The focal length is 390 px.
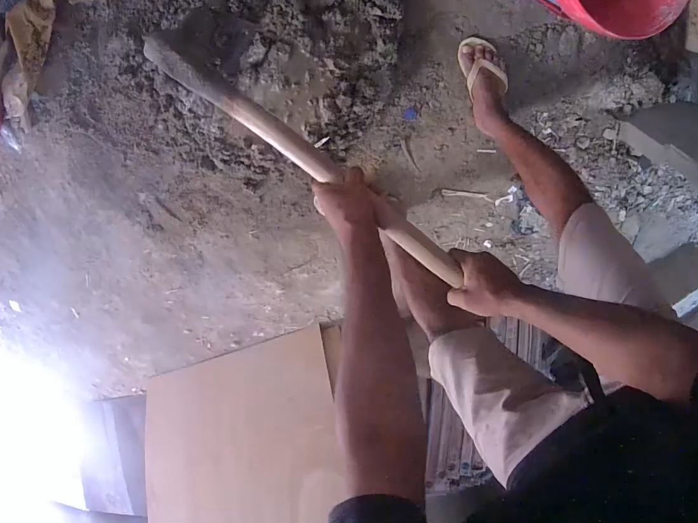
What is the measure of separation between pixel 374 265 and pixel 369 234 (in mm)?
45

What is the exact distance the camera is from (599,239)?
517 mm

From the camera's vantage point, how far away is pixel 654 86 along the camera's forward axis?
0.780 metres

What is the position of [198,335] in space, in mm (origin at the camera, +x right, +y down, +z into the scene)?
(-556, 282, 1340)

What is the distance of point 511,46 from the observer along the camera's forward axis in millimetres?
761

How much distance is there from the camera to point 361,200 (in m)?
0.503

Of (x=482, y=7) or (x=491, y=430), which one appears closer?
(x=491, y=430)

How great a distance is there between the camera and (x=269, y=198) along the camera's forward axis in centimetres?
101.3

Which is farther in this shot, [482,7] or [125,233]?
[125,233]

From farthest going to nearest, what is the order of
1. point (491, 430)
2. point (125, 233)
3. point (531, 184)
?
point (125, 233) → point (531, 184) → point (491, 430)

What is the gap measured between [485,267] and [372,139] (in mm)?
539

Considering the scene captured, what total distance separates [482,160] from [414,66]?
13.67 inches

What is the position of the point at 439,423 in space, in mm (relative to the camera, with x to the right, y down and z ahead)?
(306, 592, 1288)

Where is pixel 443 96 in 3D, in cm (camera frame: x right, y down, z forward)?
(22.7, -40.1, 86.8)

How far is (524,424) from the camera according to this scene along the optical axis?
55.1cm

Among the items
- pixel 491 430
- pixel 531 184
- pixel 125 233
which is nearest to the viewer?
pixel 491 430

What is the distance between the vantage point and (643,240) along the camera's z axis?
4.231 ft

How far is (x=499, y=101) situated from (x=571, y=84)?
10.94 inches

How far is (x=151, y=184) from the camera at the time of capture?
94.9cm

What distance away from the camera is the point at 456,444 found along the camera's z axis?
123.9cm

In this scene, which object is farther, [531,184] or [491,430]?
[531,184]

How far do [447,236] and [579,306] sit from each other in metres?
0.808

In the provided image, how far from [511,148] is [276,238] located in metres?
0.675
